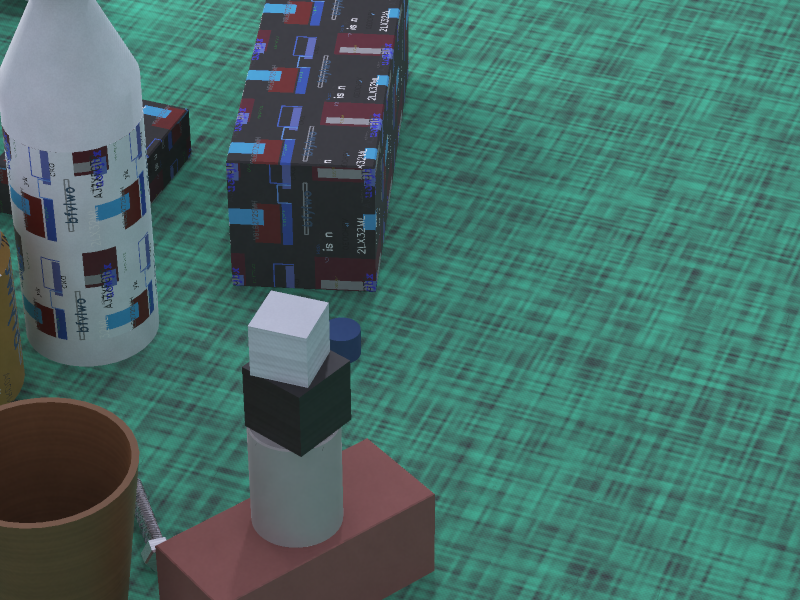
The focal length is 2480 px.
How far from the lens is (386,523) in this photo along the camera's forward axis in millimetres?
1005

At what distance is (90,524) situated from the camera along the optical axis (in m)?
0.939

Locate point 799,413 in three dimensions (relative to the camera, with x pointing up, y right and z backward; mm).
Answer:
(-51, 181, -1125)

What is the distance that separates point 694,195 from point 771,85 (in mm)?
117

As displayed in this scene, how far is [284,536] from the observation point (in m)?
0.986

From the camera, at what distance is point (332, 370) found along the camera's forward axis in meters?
0.951

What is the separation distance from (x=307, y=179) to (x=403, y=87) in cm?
17.6

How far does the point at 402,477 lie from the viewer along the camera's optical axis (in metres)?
1.024

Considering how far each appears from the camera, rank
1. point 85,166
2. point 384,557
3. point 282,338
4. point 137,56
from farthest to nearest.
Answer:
1. point 137,56
2. point 85,166
3. point 384,557
4. point 282,338

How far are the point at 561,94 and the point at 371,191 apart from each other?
21.3 centimetres

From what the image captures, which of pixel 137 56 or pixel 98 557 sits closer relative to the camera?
pixel 98 557

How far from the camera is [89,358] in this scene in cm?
115.1

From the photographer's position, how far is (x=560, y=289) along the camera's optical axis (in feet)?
3.938

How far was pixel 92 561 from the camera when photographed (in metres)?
0.953

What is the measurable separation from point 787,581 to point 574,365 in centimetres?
16.6

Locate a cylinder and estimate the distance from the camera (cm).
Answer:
[295,491], 97.1 cm

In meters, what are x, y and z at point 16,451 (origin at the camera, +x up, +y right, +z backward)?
(-0.061, -0.154, -0.996)

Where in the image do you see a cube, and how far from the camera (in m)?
[289,338], 0.931 m

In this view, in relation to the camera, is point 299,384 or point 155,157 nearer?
point 299,384
